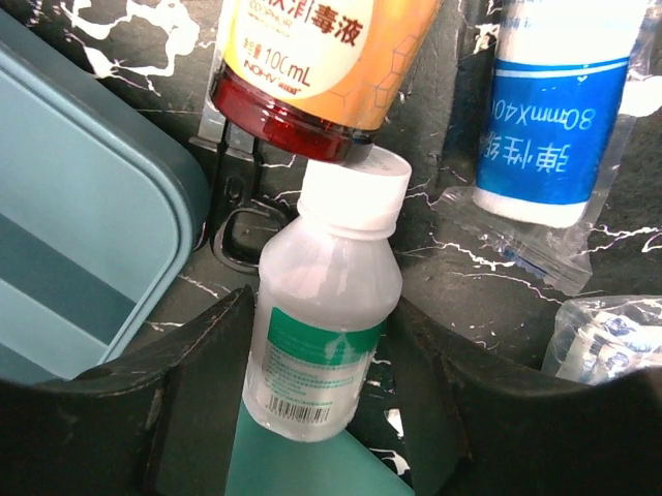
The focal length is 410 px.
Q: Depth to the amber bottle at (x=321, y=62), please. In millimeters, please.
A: 82 mm
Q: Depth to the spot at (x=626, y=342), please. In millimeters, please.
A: 147 mm
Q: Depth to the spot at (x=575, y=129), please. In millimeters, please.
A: 93 mm
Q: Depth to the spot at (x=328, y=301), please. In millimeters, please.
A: 111 mm
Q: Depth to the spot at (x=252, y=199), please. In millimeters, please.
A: 144 mm
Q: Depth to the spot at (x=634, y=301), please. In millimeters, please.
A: 147 mm
